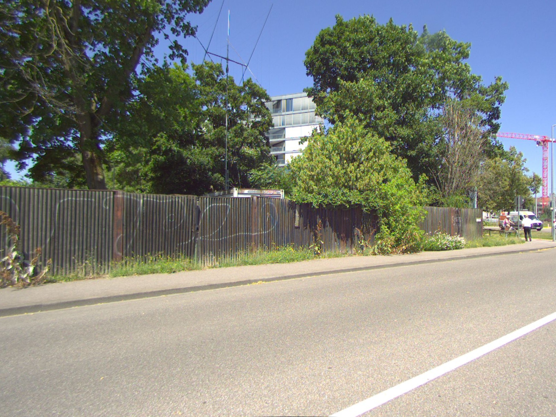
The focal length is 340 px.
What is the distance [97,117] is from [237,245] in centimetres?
887

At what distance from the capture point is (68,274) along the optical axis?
26.6 ft

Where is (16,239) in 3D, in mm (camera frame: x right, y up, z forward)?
(-5647, -650, 7727)

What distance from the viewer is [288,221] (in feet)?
39.0

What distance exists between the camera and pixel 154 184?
1324 inches

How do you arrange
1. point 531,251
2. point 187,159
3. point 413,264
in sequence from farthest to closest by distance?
point 187,159 > point 531,251 > point 413,264

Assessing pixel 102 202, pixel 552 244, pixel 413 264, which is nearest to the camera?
pixel 102 202

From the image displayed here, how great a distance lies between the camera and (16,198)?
25.8 feet

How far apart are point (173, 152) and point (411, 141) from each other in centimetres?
1780

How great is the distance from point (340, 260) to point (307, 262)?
1.24 m

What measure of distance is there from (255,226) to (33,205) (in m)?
5.75

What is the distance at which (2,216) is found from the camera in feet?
24.3

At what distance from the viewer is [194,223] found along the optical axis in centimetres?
1006

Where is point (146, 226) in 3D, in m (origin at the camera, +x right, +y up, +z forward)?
(-3.48, -0.45, 9.32)

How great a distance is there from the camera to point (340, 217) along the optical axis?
13.3 m

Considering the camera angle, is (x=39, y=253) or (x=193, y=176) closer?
(x=39, y=253)

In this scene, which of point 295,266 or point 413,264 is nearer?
point 295,266

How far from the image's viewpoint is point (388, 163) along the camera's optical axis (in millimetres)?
19159

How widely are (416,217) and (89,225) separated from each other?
1194 centimetres

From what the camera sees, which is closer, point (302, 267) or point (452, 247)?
point (302, 267)

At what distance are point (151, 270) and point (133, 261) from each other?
50cm

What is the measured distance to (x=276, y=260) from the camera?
10.7 meters

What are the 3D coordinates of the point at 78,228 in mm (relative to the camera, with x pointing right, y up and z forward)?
(-4766, -454, 8483)
